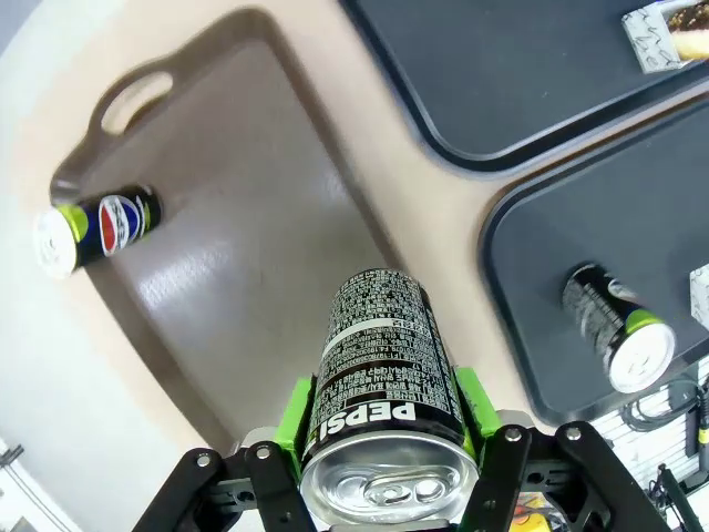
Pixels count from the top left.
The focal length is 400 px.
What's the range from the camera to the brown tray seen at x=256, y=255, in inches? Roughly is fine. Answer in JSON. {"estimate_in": 13}
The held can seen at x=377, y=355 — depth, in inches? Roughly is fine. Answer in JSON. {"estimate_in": 5}
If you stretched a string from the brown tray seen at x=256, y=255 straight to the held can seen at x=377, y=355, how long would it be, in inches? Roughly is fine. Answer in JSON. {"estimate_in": 9}
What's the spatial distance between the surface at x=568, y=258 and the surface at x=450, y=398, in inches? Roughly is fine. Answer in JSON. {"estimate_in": 10}
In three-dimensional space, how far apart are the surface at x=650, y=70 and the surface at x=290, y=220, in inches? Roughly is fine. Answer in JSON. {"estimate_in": 13}
